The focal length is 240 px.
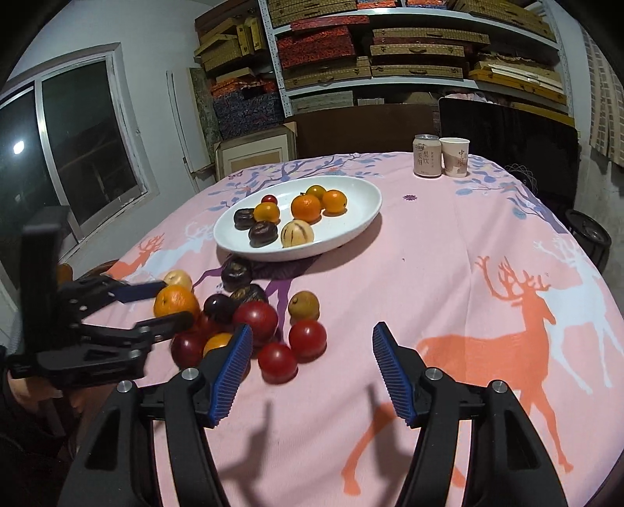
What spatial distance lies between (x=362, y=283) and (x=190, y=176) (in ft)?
5.383

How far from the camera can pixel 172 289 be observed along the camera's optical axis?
0.628ft

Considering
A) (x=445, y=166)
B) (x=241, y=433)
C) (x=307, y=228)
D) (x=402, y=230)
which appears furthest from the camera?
(x=445, y=166)

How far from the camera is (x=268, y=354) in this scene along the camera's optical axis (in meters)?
0.167

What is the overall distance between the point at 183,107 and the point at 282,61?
750 millimetres

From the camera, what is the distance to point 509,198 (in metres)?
0.306

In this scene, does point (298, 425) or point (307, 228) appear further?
point (307, 228)

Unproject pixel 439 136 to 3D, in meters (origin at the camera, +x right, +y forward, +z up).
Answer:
(0.703, 1.069, 0.726)

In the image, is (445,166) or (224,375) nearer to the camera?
(224,375)

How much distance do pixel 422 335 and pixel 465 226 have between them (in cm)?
20.7

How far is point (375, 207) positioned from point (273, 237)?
144 mm

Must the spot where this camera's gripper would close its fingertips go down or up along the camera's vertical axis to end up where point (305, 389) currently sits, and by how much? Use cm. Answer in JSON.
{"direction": "down", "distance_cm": 5.5}

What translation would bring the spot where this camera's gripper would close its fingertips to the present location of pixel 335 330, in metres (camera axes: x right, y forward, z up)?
(0.018, 0.073, -0.019)

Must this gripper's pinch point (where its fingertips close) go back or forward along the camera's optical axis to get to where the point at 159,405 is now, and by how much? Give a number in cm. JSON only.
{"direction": "back", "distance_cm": 7.1}

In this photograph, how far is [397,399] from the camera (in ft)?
0.244

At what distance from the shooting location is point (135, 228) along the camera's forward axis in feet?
3.675

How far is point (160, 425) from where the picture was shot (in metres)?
0.138

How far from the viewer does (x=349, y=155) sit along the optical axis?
0.657 m

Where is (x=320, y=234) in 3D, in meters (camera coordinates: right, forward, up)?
(0.009, 0.320, 0.042)

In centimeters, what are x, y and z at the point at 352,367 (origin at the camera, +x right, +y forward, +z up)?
(2.9, 16.8, -7.6)

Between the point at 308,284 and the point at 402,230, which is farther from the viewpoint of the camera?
the point at 402,230

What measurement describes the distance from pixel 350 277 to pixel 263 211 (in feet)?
0.595

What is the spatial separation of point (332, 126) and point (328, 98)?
0.197m

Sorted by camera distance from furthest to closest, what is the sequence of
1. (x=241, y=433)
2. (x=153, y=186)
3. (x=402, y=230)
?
(x=153, y=186), (x=402, y=230), (x=241, y=433)

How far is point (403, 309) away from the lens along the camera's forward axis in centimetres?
20.1

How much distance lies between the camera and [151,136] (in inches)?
42.47

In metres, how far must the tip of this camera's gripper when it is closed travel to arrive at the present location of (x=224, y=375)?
0.063
